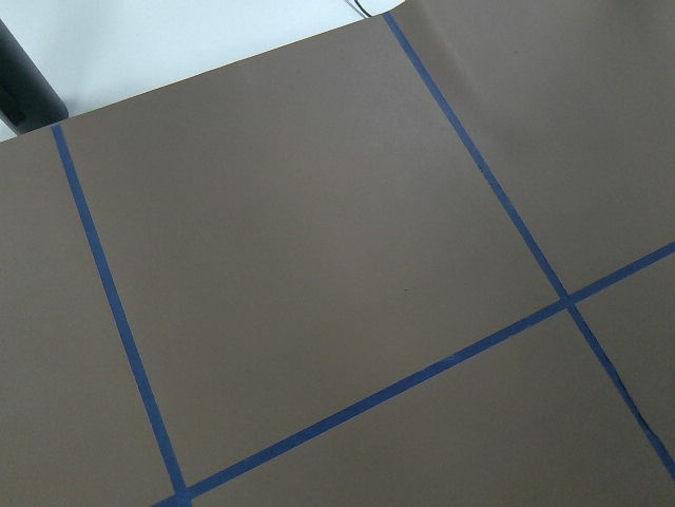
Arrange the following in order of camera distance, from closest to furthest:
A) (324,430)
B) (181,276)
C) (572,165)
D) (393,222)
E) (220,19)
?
(324,430), (181,276), (393,222), (572,165), (220,19)

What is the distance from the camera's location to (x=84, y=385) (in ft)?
1.44

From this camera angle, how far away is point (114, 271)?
47.4 centimetres

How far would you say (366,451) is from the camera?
17.05 inches

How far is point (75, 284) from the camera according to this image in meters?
0.47

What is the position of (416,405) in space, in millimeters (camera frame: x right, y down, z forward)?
(71, 136, 448)

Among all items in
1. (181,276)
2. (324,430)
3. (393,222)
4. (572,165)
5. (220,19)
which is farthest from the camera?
(220,19)

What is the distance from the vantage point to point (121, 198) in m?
0.50

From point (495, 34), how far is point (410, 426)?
1.536 ft

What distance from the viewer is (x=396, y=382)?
0.45 metres

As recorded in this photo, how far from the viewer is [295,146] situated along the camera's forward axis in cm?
53.0

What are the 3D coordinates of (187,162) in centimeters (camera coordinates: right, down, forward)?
(-15.9, -9.9, 51.7)

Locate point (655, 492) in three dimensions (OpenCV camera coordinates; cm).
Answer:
(28.4, 21.1, 43.5)

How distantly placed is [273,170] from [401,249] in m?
0.16

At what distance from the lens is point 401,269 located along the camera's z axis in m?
0.49

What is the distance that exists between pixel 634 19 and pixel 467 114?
0.28 meters

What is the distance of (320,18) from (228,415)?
1.842 feet

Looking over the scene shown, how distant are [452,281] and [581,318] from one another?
0.430 ft

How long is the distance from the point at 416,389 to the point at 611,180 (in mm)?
319

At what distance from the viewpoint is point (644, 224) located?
1.708 ft

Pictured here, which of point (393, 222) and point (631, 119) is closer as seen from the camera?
point (393, 222)

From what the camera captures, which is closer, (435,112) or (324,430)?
(324,430)

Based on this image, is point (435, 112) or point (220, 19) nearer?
point (435, 112)
